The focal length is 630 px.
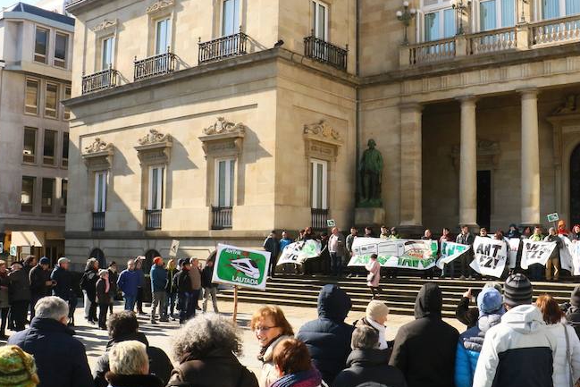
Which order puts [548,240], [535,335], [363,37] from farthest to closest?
[363,37], [548,240], [535,335]

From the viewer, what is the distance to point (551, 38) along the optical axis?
21814 millimetres

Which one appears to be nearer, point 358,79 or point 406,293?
point 406,293

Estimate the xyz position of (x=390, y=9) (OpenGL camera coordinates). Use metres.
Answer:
(4.12, 7.57, -26.03)

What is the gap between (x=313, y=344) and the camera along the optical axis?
516cm

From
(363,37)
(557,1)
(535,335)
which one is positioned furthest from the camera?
(363,37)

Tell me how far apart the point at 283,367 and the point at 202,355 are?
520mm

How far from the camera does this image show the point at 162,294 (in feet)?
59.3

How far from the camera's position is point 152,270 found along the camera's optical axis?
18.2 metres

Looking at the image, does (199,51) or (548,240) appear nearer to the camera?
(548,240)

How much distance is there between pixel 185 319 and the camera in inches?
688

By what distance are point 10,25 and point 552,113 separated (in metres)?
33.8

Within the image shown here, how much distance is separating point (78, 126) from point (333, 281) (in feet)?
57.2

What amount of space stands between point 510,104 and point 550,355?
22.2 metres

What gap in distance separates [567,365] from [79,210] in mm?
28157

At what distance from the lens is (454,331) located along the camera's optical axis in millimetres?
5414

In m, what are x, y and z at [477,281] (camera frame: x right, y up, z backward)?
(5.46, -2.55, -18.11)

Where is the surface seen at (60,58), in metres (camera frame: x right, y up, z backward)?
(-15.31, 9.00, -43.42)

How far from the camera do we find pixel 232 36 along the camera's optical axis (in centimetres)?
2459

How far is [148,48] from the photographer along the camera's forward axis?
28.4 meters

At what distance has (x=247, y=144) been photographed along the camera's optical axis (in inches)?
936

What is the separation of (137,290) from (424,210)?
1365 centimetres

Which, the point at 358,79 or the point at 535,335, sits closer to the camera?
the point at 535,335
